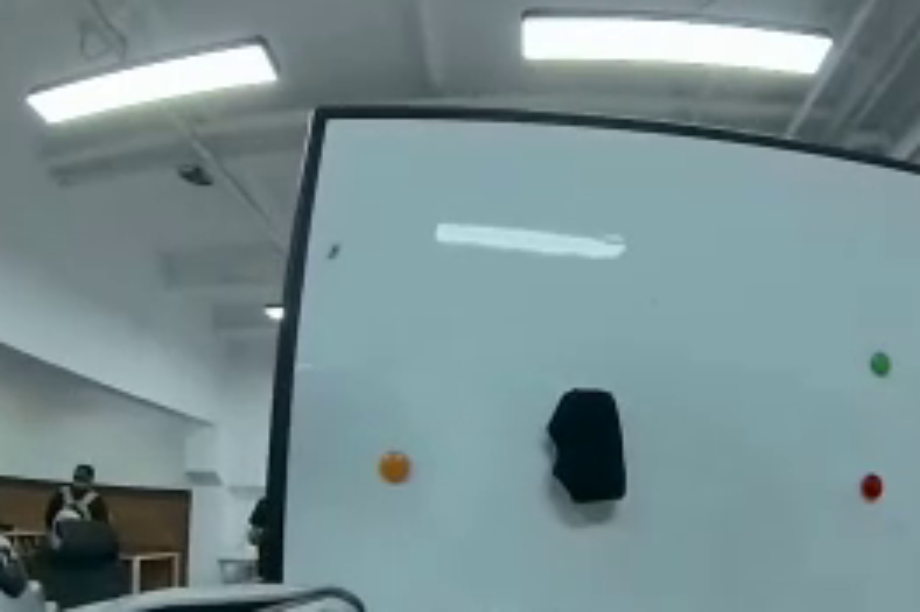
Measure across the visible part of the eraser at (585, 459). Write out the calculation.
Real size: about 11.4 cm
Edges: (585, 389), (585, 505)
Size in the image = 505 - 389 = 116 px
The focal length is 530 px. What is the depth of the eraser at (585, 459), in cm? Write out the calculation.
Distance = focal length * real size / size in the image = 530 * 11.4 / 116 = 52.1 cm
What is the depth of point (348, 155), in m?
0.622
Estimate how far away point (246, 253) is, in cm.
452.4
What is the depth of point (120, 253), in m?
4.034
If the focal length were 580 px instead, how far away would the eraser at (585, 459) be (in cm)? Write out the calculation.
Distance = focal length * real size / size in the image = 580 * 11.4 / 116 = 57.0 cm
